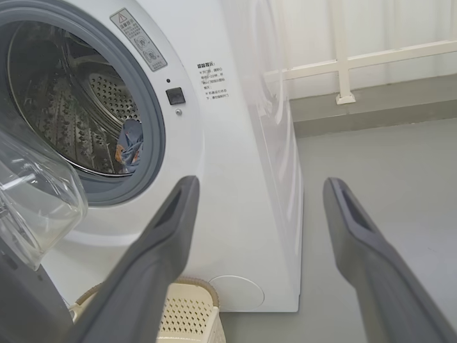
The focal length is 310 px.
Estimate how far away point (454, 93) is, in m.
1.038
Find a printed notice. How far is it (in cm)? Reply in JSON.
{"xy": [122, 18], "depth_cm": 37.1}
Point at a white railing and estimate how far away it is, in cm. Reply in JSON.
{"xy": [344, 63], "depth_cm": 109.7}
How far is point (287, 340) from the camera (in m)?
0.524
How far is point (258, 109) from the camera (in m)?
0.429
